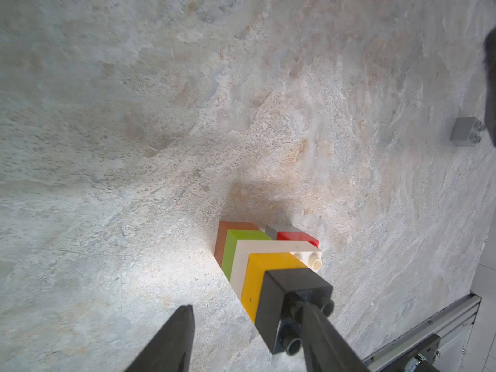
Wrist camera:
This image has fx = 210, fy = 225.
1. Applying a synthetic depth-of-field filter focused right near the lens, which would lose less detail, the loose grey brick near (466, 132) or the column?
the column
2. If the column were pushed toward the right edge of the photo, would it get horizontally farther from the loose grey brick near (466, 132)?
no
3. Reading the objects left to right like words in a sentence, does the loose grey brick near (466, 132) come before or after the column?
after
4. Scanning this photo from bottom to top, which do you reach first, the loose grey brick near (466, 132) or the column?
the column
5. A horizontal line sweeps down the photo from the top edge. Which of the column or the loose grey brick near (466, 132) does it touch first?
the loose grey brick
